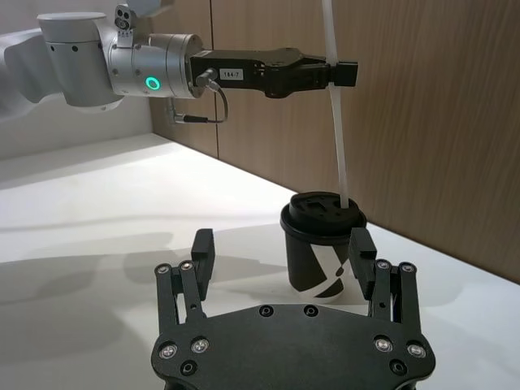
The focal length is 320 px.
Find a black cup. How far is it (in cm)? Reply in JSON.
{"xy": [317, 225], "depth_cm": 31.2}
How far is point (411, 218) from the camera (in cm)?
45.9
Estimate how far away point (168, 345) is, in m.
0.109
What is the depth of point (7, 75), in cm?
29.9
